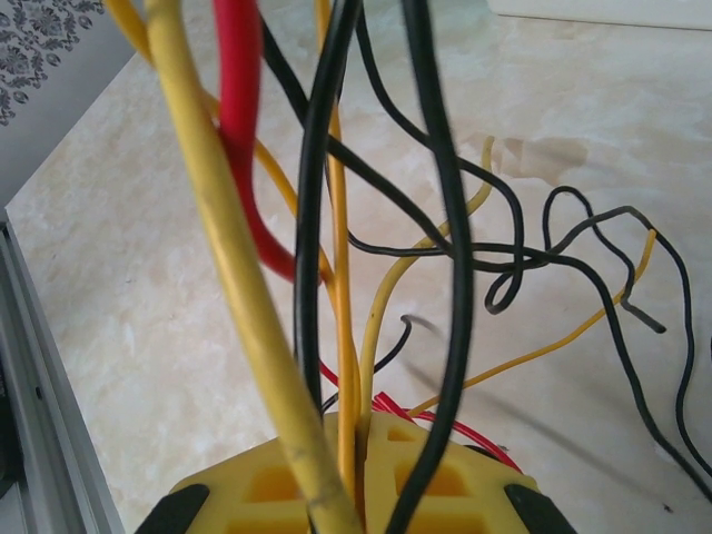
Looking at this photo, is the surface at column 206, row 51 or the desk at pixel column 135, row 335 farther from where the picture was taken?
The surface at column 206, row 51, by depth.
what is distance between the surface at column 206, row 51 and the desk at pixel column 135, row 335
approx 29.0 centimeters
How far away from the viewer does the surface at column 631, row 184 sit?
Approximately 17.9 centimeters.
Can you tell how far the surface at column 82, row 299 is from the camera?
That's 34.1 centimeters.
How far does the surface at column 383, row 358 lie from the point of view of this shot?
Roughly 19.9 centimeters from the viewpoint.
Tell me by how much the surface at column 35, row 186 is farther from the camera than the surface at column 231, row 396.
It's 25.9 centimeters farther away.
